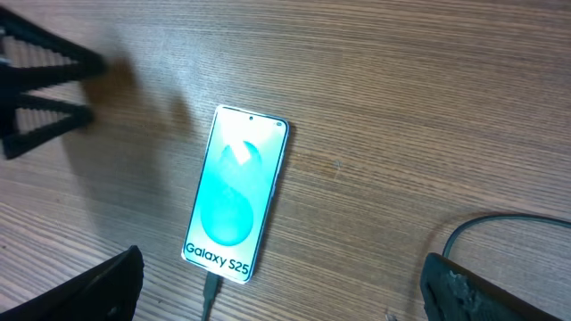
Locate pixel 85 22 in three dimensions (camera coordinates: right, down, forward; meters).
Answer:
(-0.209, -0.145, 0.303)

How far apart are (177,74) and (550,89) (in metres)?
0.30

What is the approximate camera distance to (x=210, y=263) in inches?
10.19

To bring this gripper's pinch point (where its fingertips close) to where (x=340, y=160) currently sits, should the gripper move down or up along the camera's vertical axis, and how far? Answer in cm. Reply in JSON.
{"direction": "up", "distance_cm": 3.4}

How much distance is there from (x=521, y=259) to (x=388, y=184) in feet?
0.35

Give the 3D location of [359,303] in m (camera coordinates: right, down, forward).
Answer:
(0.063, 0.117, 0.234)

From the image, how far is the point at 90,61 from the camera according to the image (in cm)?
23.3

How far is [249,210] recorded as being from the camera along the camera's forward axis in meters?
0.25

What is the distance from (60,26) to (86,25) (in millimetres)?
36

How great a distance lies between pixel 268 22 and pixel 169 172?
16.6 centimetres

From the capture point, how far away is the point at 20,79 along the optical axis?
0.613ft

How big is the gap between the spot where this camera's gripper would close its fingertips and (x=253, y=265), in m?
0.17

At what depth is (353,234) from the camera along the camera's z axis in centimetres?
23.6

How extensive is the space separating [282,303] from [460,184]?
0.17m

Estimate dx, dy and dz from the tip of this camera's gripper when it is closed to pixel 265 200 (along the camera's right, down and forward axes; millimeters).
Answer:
(-15, 0, 152)

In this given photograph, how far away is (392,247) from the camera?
9.02 inches

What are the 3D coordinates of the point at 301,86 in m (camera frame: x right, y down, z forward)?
(0.016, -0.063, 0.248)

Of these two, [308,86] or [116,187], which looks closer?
[308,86]

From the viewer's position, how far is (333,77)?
24.2cm

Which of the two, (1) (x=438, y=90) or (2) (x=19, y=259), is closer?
(1) (x=438, y=90)

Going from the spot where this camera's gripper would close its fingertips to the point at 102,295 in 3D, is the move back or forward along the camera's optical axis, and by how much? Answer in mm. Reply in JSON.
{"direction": "back", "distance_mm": 21}

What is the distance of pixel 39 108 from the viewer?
0.894ft

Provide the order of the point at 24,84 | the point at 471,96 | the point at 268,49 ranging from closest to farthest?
1. the point at 24,84
2. the point at 471,96
3. the point at 268,49

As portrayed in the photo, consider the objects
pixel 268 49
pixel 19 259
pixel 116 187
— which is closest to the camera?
pixel 268 49

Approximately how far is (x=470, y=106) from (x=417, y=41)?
0.07m

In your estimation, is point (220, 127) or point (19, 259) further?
point (19, 259)

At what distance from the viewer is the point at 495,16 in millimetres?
214
